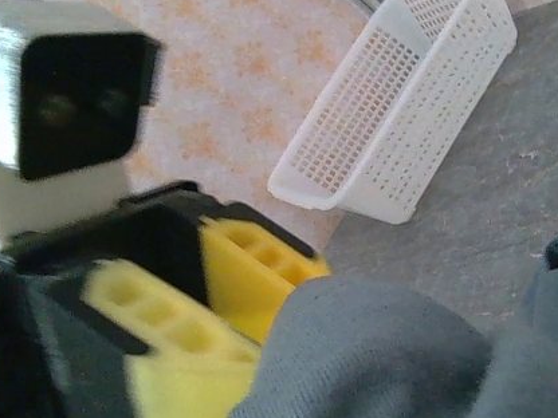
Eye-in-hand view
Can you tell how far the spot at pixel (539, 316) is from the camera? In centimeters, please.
The spot at pixel (539, 316) sits about 31.0 cm away.
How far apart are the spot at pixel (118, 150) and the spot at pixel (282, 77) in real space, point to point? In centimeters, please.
~64.0 cm
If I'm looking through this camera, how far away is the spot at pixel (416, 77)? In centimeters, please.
Roughly 52.9 cm from the viewpoint.
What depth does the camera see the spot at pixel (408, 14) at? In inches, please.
Close to 29.5 in.
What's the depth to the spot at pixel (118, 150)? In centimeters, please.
Depth: 16.7 cm.
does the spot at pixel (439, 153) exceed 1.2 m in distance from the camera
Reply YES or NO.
NO.
